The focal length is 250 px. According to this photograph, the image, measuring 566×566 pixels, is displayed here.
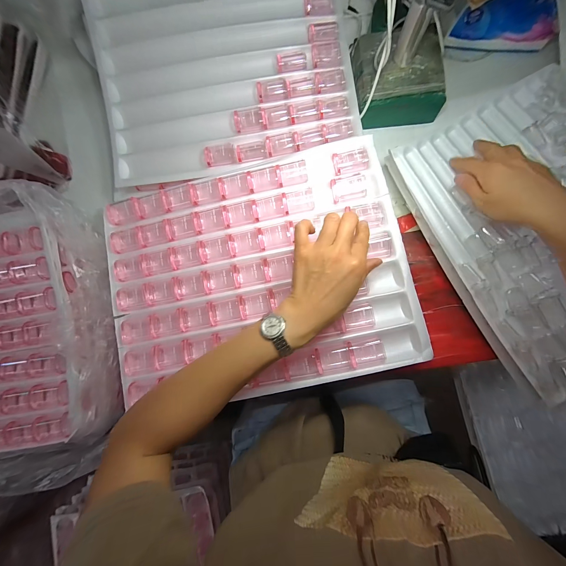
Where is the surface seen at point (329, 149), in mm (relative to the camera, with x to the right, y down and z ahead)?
(64, -185, 352)

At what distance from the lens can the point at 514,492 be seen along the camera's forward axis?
581 millimetres

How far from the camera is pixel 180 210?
36.4 centimetres

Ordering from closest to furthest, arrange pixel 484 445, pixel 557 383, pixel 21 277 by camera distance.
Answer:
pixel 557 383 < pixel 21 277 < pixel 484 445

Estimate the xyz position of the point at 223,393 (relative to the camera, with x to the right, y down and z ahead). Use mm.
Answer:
(-59, 109, 251)

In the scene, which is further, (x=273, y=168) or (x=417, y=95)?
(x=417, y=95)

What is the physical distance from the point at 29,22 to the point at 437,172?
2.354ft

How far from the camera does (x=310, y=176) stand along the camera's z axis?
349 mm

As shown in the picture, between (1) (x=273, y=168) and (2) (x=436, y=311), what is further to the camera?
(2) (x=436, y=311)

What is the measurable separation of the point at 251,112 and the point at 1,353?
0.50 m

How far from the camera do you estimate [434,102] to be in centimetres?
38.3

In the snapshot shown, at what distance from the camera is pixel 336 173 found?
34.4 cm

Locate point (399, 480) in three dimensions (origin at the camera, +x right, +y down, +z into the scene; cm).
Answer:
(11.5, 19.5, 25.2)

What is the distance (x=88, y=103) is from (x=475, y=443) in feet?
3.66

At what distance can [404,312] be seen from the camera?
32.3 cm

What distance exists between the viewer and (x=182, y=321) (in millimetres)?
335

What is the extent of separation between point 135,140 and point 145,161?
3.7cm

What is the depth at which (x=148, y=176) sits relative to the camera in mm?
440

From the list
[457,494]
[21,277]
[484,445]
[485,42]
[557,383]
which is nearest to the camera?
[457,494]

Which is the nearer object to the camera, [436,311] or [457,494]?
[457,494]

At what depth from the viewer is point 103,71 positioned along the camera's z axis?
0.41 meters

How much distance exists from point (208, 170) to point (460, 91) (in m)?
0.54

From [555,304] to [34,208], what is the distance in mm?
672
